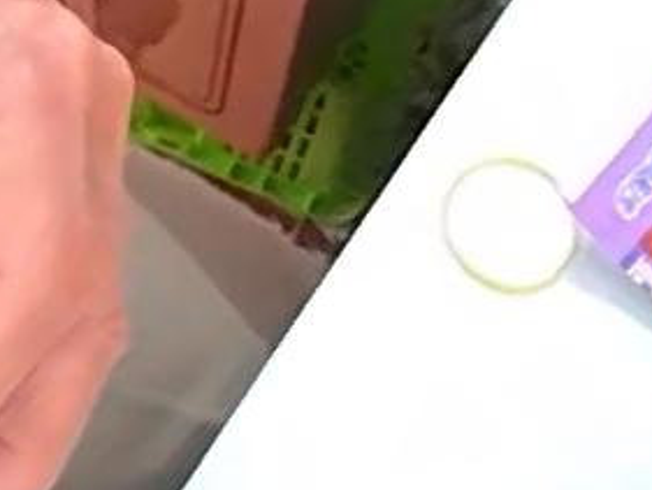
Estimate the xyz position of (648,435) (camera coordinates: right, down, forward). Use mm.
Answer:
(92, 56, 414)

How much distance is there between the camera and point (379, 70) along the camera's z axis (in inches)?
46.69

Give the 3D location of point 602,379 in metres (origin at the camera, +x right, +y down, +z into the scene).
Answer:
(0.080, 0.040, 0.418)

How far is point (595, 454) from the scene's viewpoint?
1.350 ft

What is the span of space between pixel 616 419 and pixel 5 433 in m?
0.22

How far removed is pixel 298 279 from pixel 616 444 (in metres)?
0.19

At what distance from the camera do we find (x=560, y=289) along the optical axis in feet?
1.39

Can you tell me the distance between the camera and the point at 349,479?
0.41 meters

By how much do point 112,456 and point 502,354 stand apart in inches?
6.92

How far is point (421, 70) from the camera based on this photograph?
3.934 feet

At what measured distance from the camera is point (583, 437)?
413 millimetres

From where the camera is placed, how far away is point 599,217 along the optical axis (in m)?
0.42

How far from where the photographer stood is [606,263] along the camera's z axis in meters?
0.42

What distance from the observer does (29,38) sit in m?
0.23

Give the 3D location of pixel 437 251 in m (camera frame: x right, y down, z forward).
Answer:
(0.033, 0.002, 0.430)
